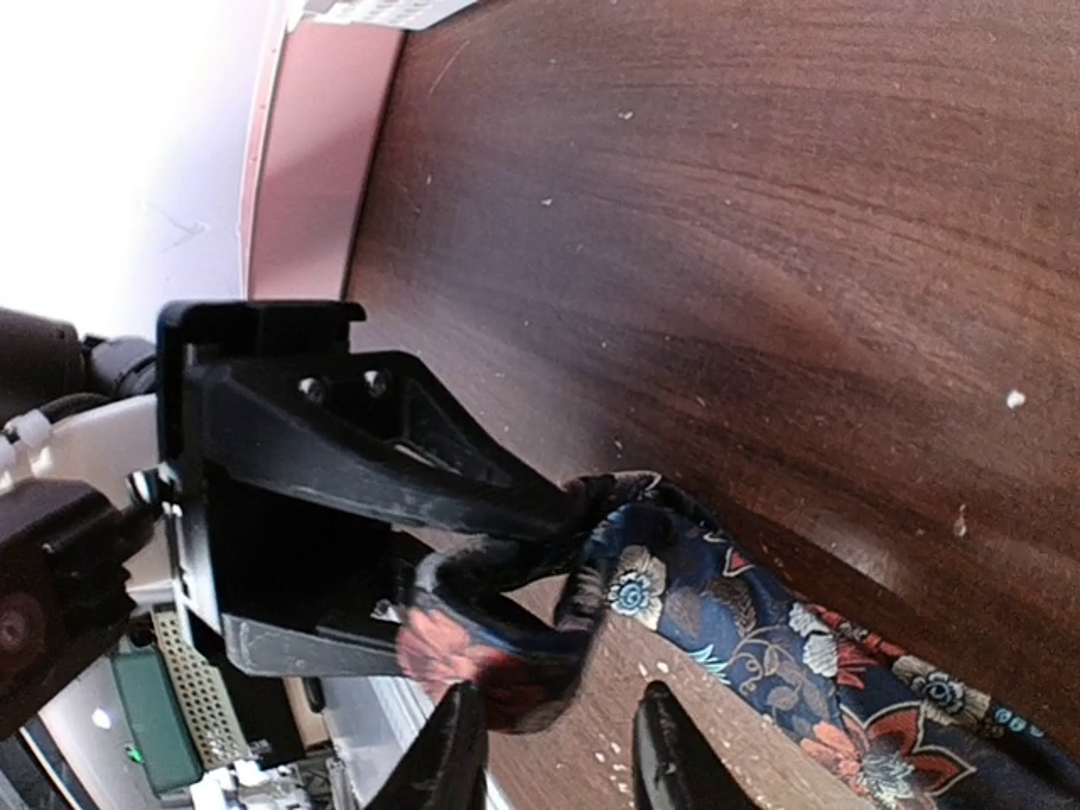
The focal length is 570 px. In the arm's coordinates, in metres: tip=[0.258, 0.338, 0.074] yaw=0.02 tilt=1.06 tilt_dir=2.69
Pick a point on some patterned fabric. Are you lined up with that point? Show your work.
Patterned fabric: at (905, 733)
Where the gripper would land if it went straight down: (721, 646)
Offset right in the image ~ 0.045 m
Offset up in the image ~ -0.007 m
Image right, in the arm's axes = (cos(yaw), sin(yaw)) = (cos(0.02), sin(0.02)) = (1.000, 0.020)
Image up, in the arm's axes = (-sin(yaw), cos(yaw)) = (-0.020, 1.000)
Move = offset right * image right + offset up * image up = 0.045 * (1.000, 0.020) + (-0.007) * (-0.020, 1.000) = (0.045, -0.006) m
New position = tip + move = (0.258, 0.338) + (0.045, -0.006) = (0.303, 0.332) m
Distance to move = sqrt(0.045**2 + (-0.006)**2) = 0.045 m
Lined up (within 0.02 m)? 0.045 >= 0.02, so no
